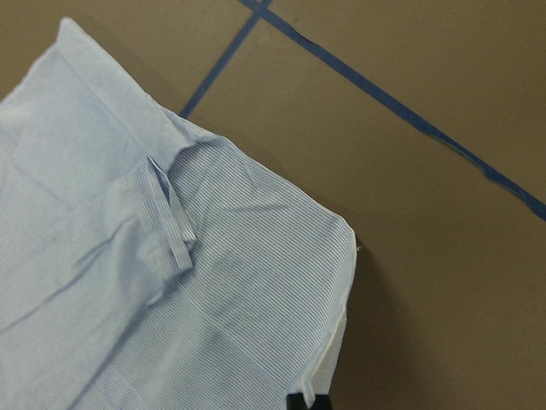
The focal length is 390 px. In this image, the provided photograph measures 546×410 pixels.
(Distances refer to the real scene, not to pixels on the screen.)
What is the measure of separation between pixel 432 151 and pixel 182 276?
25.1cm

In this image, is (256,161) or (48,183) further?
(48,183)

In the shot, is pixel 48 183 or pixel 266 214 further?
pixel 48 183

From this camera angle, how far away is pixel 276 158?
0.37 metres

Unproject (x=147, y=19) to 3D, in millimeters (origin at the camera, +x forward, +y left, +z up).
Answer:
(422, 136, 197)

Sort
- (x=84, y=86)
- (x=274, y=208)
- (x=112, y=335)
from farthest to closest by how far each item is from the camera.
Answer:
(x=84, y=86), (x=112, y=335), (x=274, y=208)

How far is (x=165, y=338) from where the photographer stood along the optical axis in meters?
0.38

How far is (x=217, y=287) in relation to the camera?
0.37 metres

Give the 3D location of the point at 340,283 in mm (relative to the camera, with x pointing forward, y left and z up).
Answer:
(331, -56, -67)

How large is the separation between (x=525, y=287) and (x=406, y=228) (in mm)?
96

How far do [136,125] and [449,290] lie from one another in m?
0.33

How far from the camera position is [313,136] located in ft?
1.18

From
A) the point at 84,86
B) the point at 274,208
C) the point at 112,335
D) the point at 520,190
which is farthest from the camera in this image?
the point at 84,86

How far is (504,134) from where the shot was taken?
1.023ft

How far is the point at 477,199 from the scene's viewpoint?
1.030 ft

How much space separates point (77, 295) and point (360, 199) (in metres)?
0.31

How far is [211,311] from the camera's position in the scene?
1.208 feet

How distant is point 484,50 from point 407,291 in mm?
206

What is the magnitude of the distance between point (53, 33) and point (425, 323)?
50.2cm

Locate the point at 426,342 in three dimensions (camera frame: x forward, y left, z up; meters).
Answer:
(0.315, -0.122, -0.111)

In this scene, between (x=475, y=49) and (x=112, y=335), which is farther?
(x=112, y=335)

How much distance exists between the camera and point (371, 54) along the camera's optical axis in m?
0.35

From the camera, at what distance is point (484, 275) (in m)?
0.31
